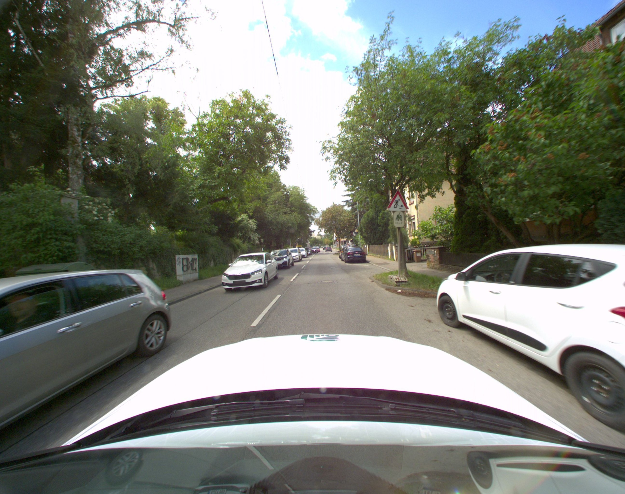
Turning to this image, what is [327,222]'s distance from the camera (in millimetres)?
39010

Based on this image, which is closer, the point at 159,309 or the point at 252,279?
the point at 159,309

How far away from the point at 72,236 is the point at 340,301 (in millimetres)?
9240

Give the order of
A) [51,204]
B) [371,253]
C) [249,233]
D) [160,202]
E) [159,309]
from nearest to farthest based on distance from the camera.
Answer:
[159,309] → [51,204] → [160,202] → [371,253] → [249,233]

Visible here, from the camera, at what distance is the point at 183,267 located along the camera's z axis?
465 inches

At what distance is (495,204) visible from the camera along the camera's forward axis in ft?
15.2

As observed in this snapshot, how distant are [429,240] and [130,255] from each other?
21.3 meters

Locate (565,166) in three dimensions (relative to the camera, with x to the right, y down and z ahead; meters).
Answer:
(4.90, -1.53, 4.61)

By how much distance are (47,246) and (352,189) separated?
10679 mm

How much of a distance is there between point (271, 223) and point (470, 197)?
36.3 meters

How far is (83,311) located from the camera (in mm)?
2725

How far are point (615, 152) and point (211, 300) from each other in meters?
10.1

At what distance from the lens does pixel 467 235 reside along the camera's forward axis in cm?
1032

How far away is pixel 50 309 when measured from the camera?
269 cm

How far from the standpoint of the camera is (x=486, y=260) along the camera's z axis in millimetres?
3619

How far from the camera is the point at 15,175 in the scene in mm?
10423

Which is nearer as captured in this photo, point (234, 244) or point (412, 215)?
point (412, 215)

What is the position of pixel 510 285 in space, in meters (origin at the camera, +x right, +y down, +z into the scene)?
(2.50, 0.51, 3.02)

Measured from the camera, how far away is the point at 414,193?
1107cm

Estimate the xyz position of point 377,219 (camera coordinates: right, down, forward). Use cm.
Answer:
(746, -311, 2874)

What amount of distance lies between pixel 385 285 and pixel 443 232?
1329cm

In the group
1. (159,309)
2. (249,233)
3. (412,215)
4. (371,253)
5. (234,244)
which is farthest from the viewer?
(249,233)

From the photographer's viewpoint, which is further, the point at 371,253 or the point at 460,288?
the point at 371,253
